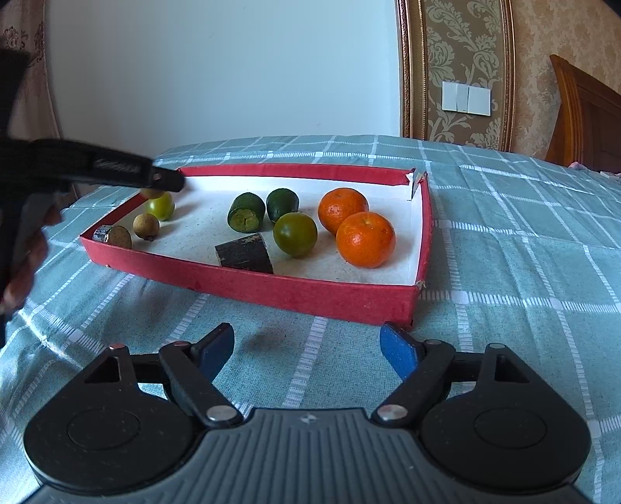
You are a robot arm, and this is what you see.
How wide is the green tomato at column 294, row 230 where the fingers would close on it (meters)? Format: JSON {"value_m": 0.035}
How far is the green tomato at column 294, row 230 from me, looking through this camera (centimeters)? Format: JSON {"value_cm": 22.2}
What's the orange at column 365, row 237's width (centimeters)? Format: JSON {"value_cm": 4.4}
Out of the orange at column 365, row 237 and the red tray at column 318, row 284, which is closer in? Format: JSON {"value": "red tray"}
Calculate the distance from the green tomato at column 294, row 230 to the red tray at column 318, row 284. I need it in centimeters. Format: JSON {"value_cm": 7.4}
